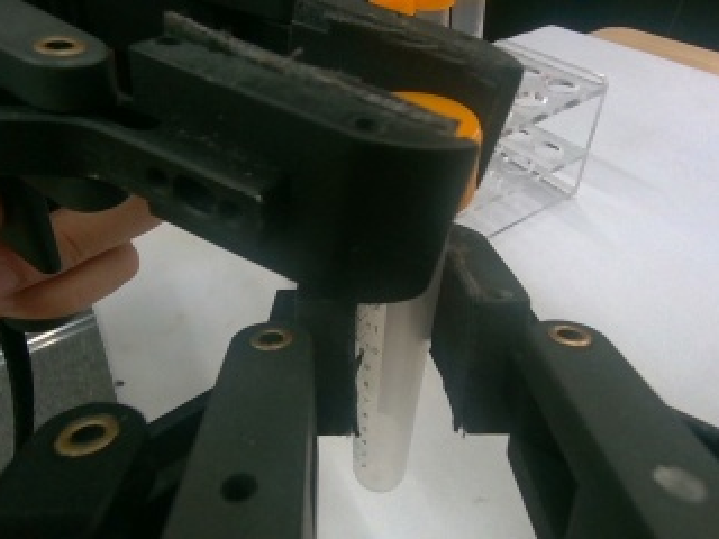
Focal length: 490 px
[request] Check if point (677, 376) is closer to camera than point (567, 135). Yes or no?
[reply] yes
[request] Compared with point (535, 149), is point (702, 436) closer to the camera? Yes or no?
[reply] yes
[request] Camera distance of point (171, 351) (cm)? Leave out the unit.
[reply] 23.5
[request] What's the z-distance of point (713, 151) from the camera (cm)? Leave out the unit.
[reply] 32.4
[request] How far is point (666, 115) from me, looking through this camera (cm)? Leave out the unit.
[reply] 36.1
